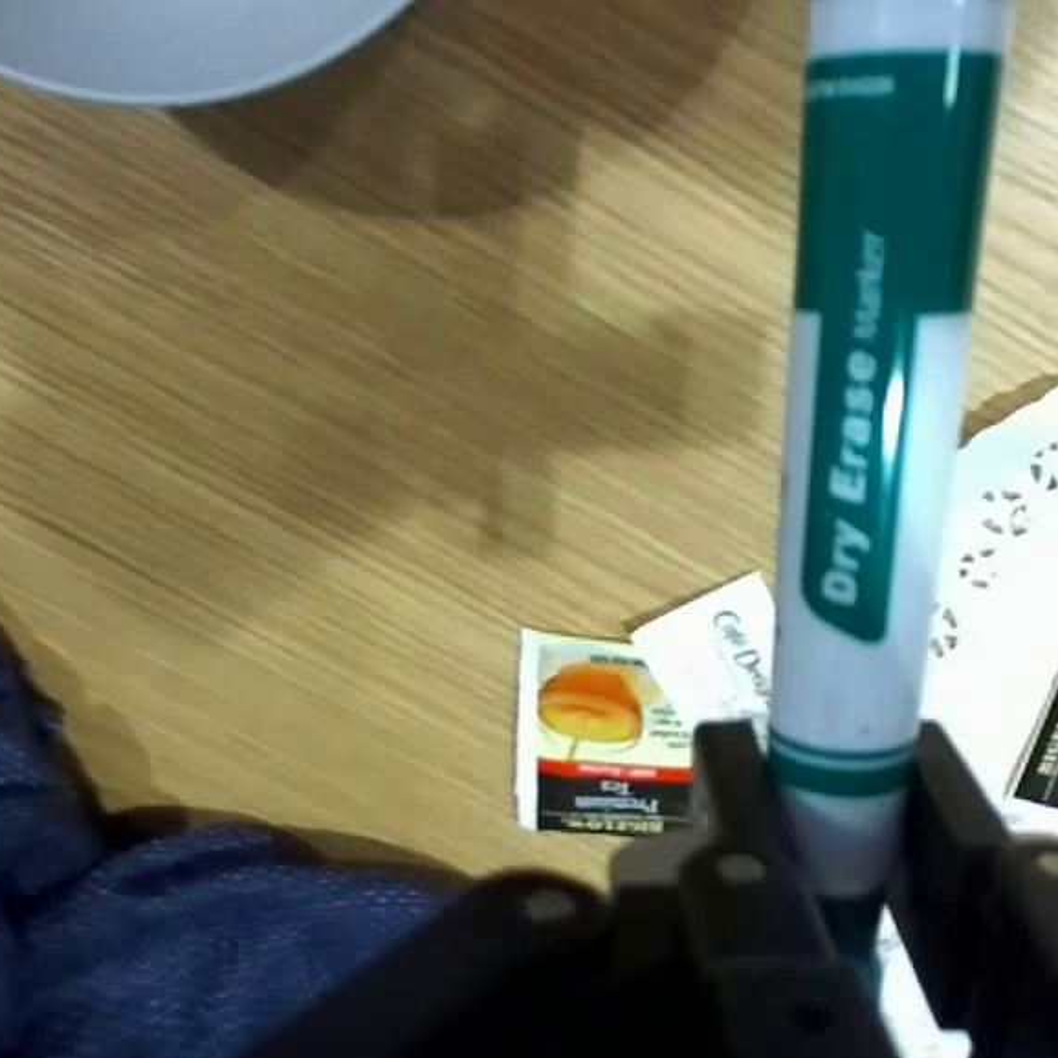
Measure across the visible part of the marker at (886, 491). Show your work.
Actual span ≈ 1.7 cm
Edges: (784, 478), (949, 499)
Apparent span = √((949 − 784)² + (499 − 478)²) = 166 px
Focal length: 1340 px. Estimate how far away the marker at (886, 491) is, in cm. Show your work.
Distance from the camera = focal length × actual span ÷ apparent span = 1340 × 1.7 ÷ 166 = 13.7 cm
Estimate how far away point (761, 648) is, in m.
0.359
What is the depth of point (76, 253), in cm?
34.2
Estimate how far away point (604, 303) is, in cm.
32.8
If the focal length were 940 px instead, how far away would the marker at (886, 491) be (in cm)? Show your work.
Distance from the camera = focal length × actual span ÷ apparent span = 940 × 1.7 ÷ 166 = 9.6 cm
